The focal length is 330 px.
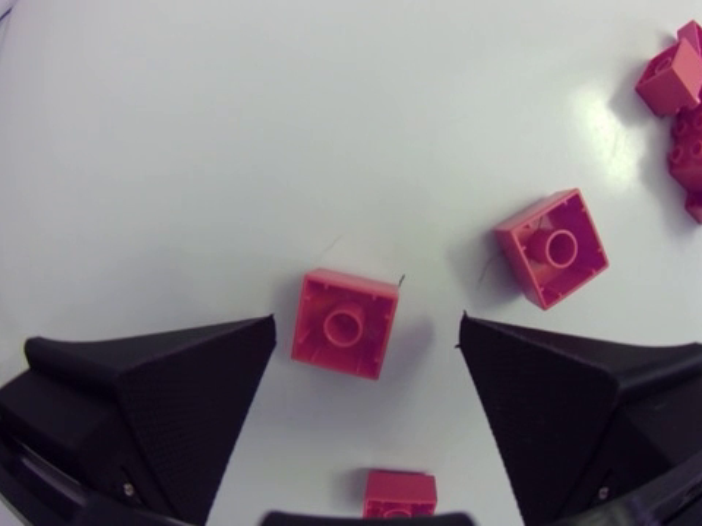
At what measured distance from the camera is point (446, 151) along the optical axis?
11.8 centimetres

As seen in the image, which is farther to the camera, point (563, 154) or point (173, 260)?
point (173, 260)

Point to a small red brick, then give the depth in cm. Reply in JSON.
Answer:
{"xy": [345, 322], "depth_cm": 11.7}

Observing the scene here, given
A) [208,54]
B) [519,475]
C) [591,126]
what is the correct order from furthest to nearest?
[208,54], [591,126], [519,475]

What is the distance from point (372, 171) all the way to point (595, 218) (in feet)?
0.319

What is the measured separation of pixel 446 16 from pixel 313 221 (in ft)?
0.349

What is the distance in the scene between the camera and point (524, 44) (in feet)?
0.347

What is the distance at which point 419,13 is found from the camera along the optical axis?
0.364 feet

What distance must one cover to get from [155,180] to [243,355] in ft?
0.334

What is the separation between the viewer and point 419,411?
0.132 m

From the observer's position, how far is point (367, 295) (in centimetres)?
11.4

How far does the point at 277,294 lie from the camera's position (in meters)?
0.135

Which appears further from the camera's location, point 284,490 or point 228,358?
point 284,490

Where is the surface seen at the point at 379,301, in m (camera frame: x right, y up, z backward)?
(0.010, -0.013, -0.113)

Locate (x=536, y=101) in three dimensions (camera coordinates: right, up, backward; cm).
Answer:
(7.6, 6.5, -10.9)

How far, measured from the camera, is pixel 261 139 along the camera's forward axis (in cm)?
12.8

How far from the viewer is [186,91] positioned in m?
0.130

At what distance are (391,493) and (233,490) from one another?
3.98 inches
